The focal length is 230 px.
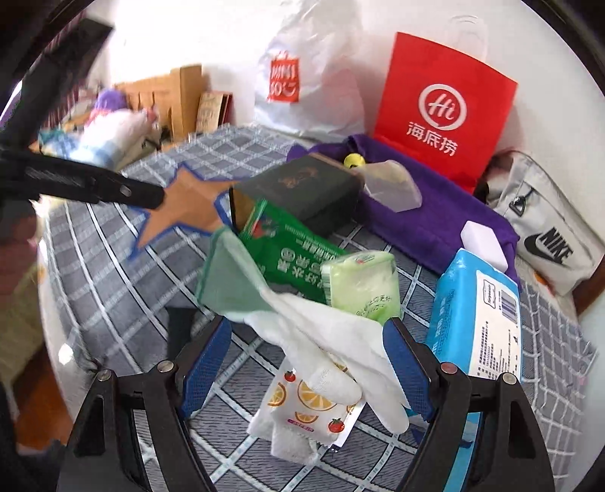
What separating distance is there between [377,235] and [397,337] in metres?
0.19

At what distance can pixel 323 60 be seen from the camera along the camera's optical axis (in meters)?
0.28

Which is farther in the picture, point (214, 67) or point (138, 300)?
point (214, 67)

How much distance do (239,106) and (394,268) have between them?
2.599 ft

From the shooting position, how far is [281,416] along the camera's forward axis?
0.403 feet

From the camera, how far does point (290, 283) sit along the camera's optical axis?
0.17m

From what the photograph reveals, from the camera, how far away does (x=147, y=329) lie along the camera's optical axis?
0.505ft

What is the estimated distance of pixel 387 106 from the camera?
1.146ft

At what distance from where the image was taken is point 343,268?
156 mm

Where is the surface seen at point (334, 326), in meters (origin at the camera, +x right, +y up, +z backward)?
(0.016, -0.039, -0.128)

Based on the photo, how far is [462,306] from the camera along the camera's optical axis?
14.7 centimetres

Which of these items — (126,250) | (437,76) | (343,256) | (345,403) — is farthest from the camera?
(437,76)

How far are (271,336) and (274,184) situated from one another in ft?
0.43

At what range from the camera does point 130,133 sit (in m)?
0.66

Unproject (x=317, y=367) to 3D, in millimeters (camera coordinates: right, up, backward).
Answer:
(6, -63, -124)

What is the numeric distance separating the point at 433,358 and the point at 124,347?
213mm

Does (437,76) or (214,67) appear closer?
(437,76)
